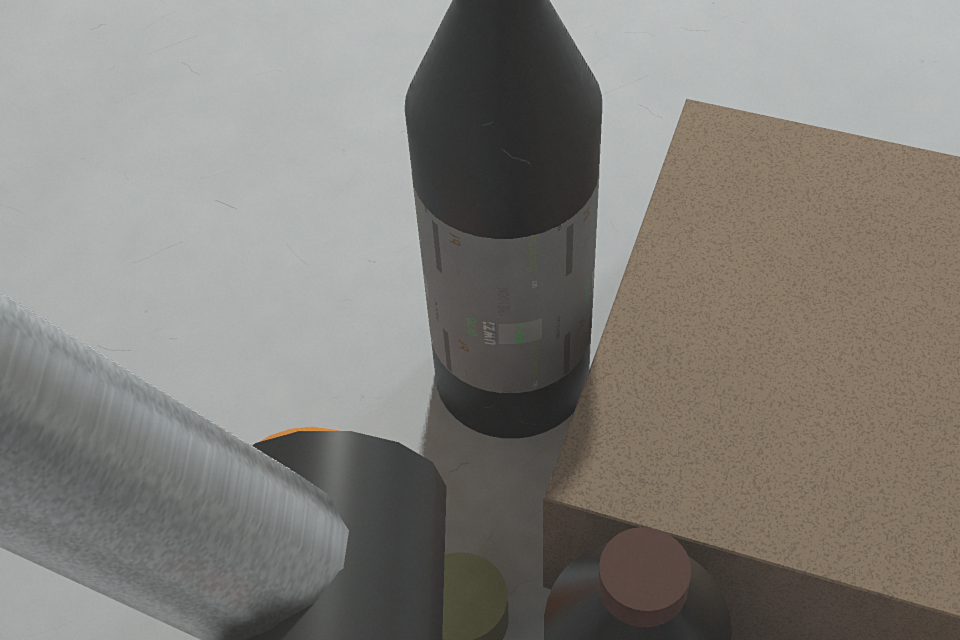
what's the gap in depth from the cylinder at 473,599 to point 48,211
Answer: 0.169 m
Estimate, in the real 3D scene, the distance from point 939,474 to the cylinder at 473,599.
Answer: 0.197 m
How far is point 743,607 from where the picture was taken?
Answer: 0.552 m
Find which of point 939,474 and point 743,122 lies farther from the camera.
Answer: Point 743,122
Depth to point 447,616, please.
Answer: 0.571 m
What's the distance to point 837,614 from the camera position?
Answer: 0.530 m
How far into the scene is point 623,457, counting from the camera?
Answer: 0.545 m
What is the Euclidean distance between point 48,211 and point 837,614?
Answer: 0.467 m
